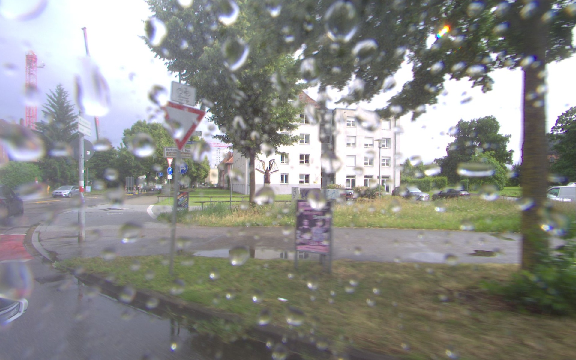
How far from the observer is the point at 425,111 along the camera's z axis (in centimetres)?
661

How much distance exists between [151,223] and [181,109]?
849 cm

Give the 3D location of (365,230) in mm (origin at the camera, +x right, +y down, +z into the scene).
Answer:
(2619, 1468, 10049)

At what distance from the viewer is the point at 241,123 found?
40.5ft

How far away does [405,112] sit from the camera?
700 cm

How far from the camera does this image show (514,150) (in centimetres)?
6287

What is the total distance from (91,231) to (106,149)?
75624 millimetres

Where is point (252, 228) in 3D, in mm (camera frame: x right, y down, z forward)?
(-1248, 1437, 10161)

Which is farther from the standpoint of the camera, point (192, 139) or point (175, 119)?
point (192, 139)

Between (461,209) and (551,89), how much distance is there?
10.7m

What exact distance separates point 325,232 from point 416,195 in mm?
26872

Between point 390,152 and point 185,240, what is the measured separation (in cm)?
4117

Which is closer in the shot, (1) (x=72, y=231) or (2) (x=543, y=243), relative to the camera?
(2) (x=543, y=243)

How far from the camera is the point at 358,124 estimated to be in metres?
43.2

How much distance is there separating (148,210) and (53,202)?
1460 cm

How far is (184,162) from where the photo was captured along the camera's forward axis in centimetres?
1430

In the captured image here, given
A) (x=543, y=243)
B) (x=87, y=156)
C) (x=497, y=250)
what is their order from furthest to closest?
(x=87, y=156) → (x=497, y=250) → (x=543, y=243)

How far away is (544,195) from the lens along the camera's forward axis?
379cm

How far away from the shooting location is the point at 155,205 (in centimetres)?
2172

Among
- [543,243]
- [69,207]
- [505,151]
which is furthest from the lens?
[505,151]

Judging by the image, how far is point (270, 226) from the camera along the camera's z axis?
10.6 m

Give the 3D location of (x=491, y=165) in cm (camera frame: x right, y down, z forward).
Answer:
(2337, -224, 3392)

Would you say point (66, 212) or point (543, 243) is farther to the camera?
point (66, 212)
